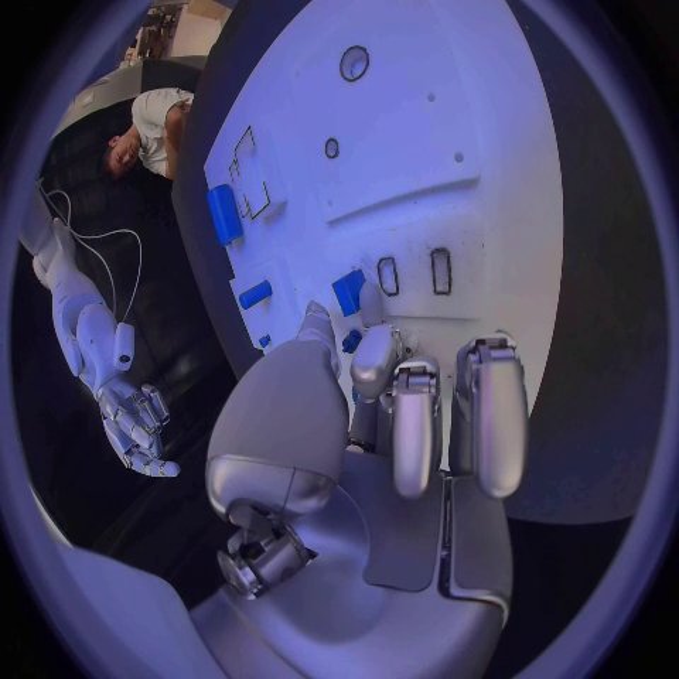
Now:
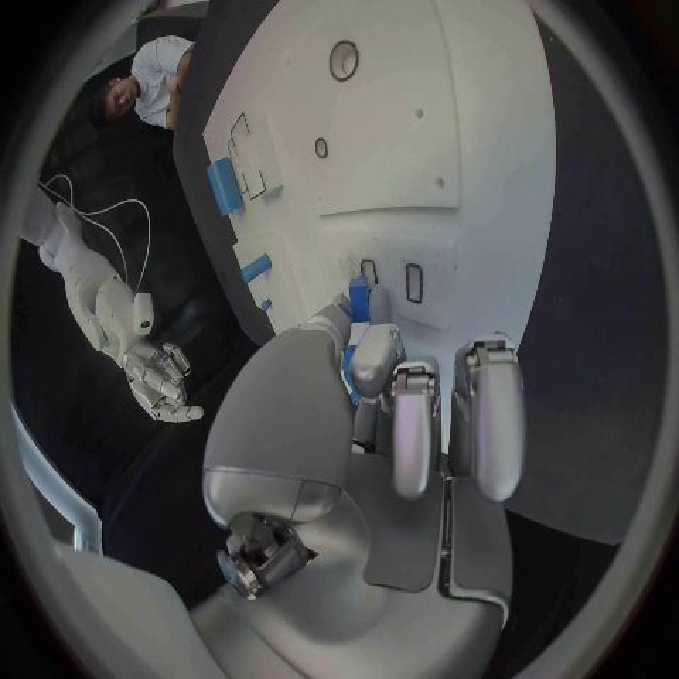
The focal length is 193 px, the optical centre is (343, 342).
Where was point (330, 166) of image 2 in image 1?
[341, 164]
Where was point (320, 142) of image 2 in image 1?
[330, 142]
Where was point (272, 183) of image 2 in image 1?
[276, 196]
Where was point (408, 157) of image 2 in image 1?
[423, 139]
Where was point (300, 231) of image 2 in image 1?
[305, 247]
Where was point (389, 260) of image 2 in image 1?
[411, 252]
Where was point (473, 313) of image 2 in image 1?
[505, 293]
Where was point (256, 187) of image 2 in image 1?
[259, 203]
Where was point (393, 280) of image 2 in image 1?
[417, 274]
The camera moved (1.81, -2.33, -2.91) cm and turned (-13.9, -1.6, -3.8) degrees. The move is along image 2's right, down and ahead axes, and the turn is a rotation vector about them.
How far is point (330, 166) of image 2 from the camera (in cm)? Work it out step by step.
In image 1: (341, 164)
Lens distortion: too large to triangulate
Estimated depth ≈ 11.5 cm
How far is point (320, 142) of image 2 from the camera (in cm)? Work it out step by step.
In image 1: (330, 142)
Lens distortion: small
Without the rotation = (330, 142) rotated by (13.9, 1.6, 3.8) degrees = (352, 9)
Shift in y = 9 - 142 = -133 px
Pixels from centre = 9 - 342 = -333 px
Depth = (focal length × move down - pixels from centre × move ahead) / shift = (193 × (-2.33) - (-333) × (-2.91)) / (-133) = (-449.69 - 969.03) / (-133) = -1418.72 / (-133) = 10.7 cm
